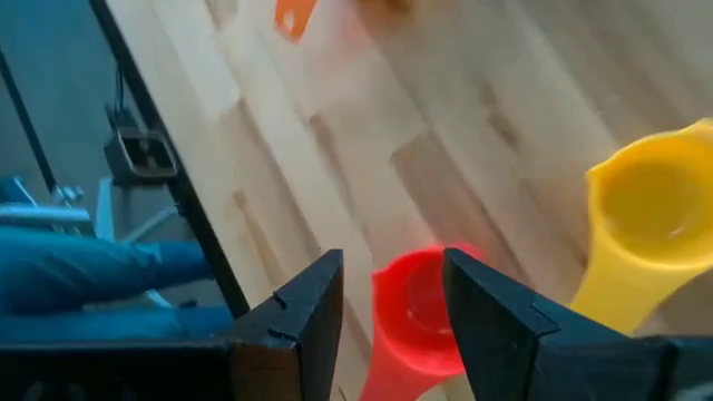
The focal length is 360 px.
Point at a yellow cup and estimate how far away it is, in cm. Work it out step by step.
Position in the image: (650, 202)
Edges: (635, 328), (660, 133)
Apparent size = sqrt((660 - 635)**2 + (328 - 133)**2) = 197 px
Real size ~ 10.5 cm
Distance from the camera = focal length * real size / apparent size = 360 * 10.5 / 197 = 19.2 cm
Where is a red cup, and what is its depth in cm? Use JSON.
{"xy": [417, 361], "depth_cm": 23.3}
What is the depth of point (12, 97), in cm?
175.0
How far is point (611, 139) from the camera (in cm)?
22.7
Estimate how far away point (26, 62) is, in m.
1.704
